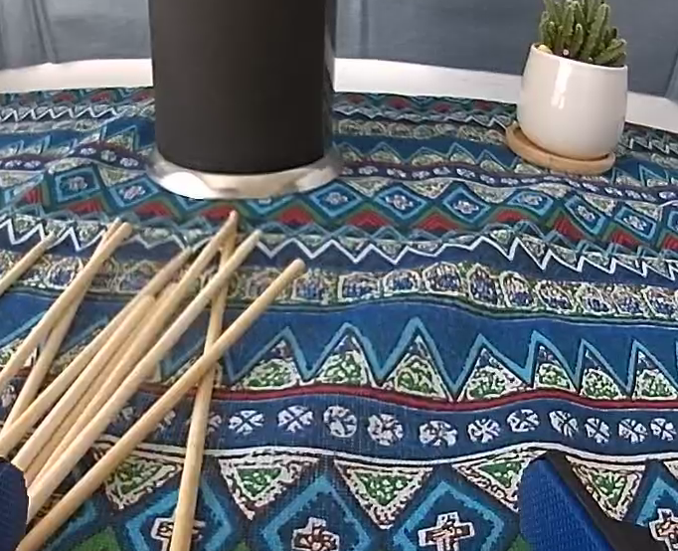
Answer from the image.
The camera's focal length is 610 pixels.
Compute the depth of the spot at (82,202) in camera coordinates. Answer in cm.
Roughly 30.8 cm from the viewpoint.
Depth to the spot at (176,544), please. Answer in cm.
I'd say 14.3 cm.
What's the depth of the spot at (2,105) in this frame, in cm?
Maybe 46.9 cm.
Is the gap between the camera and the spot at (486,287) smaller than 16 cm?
No
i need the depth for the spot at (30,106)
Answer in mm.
Approximately 462 mm.
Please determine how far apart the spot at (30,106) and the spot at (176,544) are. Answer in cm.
They're about 44.3 cm apart.
